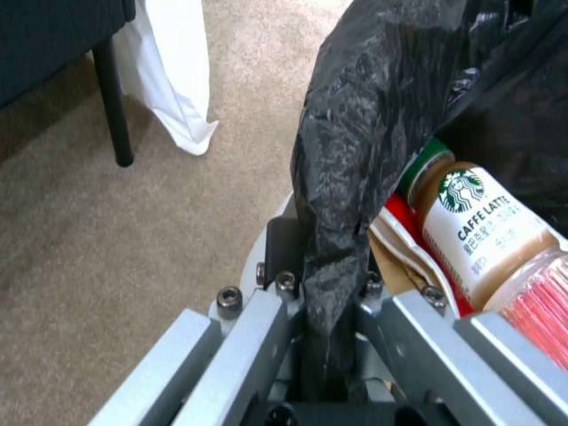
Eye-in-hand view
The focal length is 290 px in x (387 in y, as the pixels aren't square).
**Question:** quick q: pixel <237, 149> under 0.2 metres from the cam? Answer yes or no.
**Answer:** no

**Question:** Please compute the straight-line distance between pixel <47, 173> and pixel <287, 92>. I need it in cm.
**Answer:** about 43.7 centimetres

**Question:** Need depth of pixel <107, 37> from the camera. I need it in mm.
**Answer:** about 303 millimetres

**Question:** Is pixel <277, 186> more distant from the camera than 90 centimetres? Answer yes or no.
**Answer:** no

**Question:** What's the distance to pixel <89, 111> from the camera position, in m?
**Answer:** about 0.471 metres

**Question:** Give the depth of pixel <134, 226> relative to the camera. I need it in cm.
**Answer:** about 42.2 centimetres

